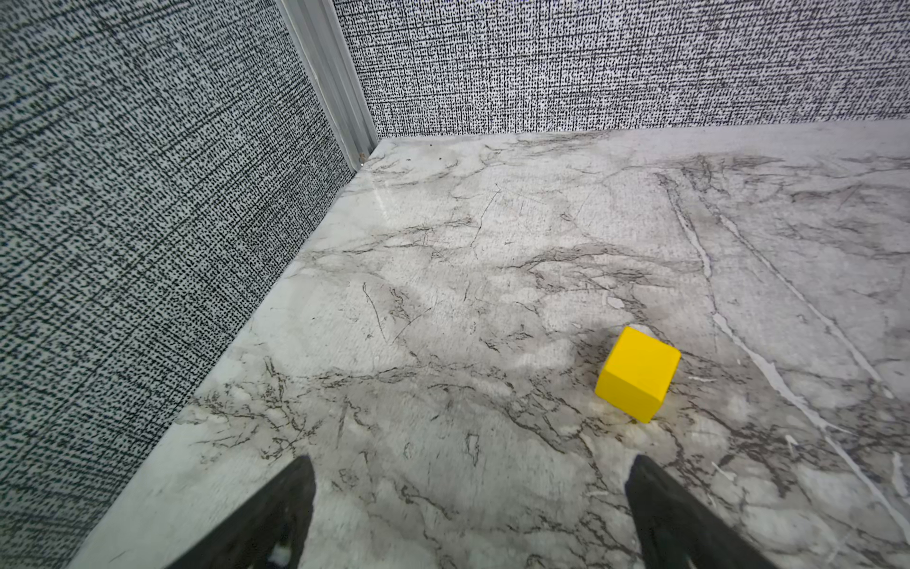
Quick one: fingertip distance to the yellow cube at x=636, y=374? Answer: 10.5 centimetres
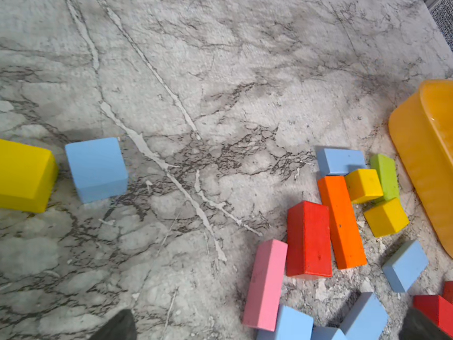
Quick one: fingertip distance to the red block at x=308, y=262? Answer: 12.8 centimetres
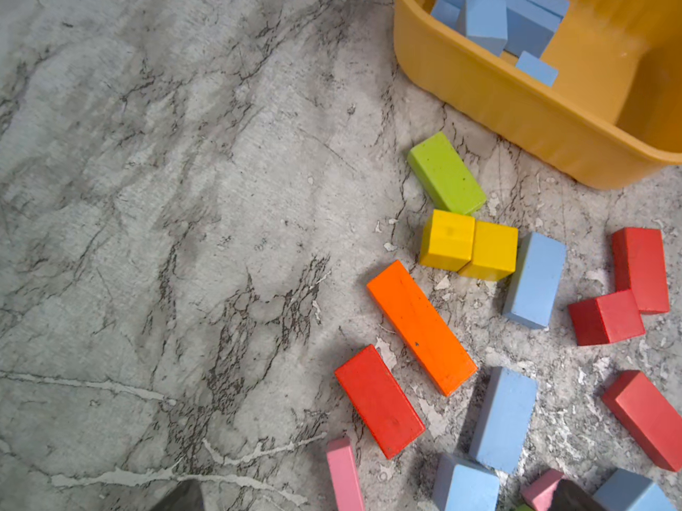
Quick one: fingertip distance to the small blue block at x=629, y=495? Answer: 21.1 centimetres
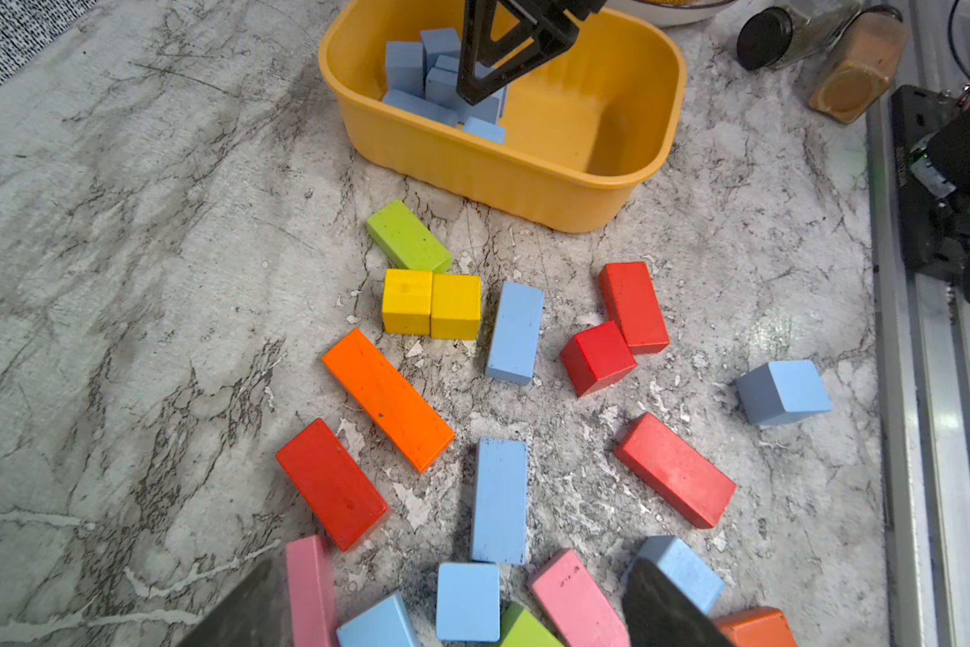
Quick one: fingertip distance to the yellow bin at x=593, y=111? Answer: 37.1 centimetres
